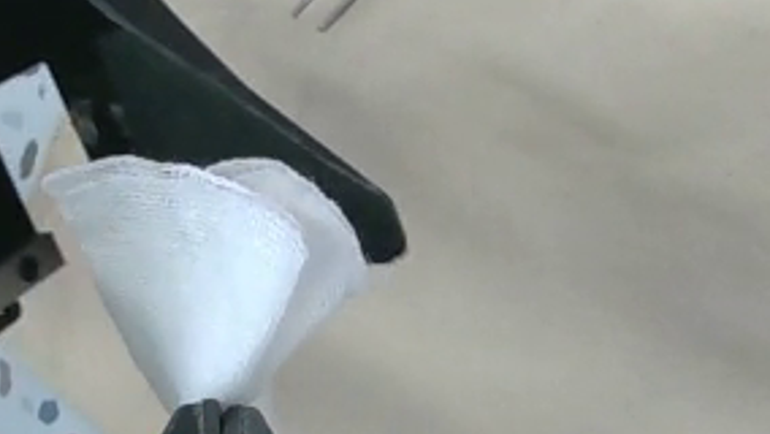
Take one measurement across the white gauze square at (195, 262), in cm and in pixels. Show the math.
Real size ~ 3.6 cm
Endpoints: (109, 311), (322, 192)
Size in pixels = sqrt((322 - 109)**2 + (311 - 192)**2) = 244 px
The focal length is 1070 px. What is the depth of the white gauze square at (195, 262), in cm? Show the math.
Distance from the camera = focal length * real size / size in pixels = 1070 * 3.6 / 244 = 15.8 cm
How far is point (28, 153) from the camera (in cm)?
52.6
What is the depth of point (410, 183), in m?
0.359
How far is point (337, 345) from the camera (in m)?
0.377
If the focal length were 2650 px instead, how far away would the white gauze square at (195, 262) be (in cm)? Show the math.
Distance from the camera = focal length * real size / size in pixels = 2650 * 3.6 / 244 = 39.1 cm
